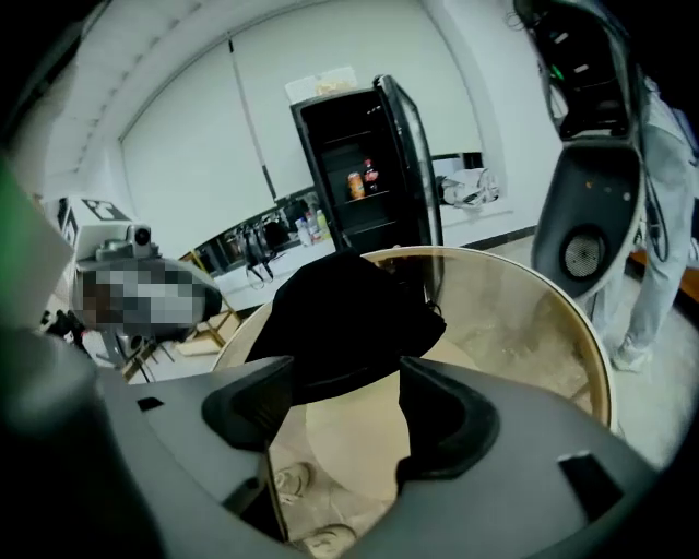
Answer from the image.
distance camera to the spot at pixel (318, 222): 1190mm.
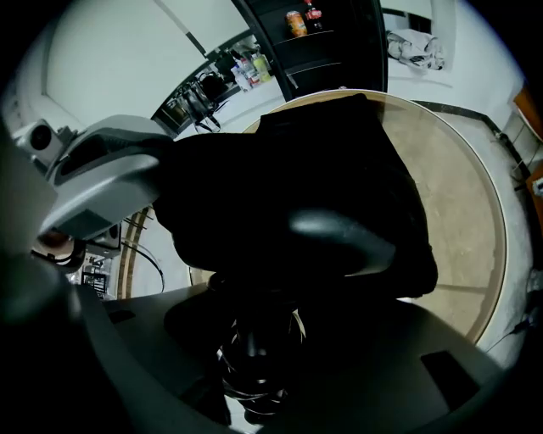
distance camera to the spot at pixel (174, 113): 1002mm.
